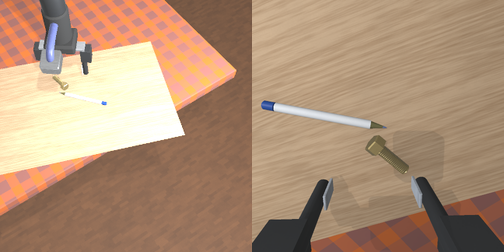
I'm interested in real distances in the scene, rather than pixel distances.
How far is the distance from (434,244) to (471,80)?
0.570ft

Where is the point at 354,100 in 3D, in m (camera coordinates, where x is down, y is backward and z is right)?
(-0.022, -0.150, -0.020)

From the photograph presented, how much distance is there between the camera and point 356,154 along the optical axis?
6.43 inches

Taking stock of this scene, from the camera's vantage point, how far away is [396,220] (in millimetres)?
186

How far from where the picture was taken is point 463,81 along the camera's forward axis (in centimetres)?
15.0

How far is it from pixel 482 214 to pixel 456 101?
123mm

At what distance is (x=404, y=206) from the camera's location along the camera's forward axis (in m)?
0.181

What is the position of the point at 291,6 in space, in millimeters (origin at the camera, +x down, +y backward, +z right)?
(-90, -128, -65)

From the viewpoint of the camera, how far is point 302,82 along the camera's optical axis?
0.470 ft

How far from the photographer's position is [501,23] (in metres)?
0.139

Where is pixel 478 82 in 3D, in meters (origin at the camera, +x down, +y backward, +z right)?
(-0.036, -0.151, 0.083)

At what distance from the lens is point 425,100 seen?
6.00 inches

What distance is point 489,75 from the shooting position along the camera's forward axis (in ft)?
0.490

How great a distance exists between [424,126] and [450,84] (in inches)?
1.61

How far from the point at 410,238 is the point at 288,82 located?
0.649 ft

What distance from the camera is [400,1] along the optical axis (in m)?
0.131
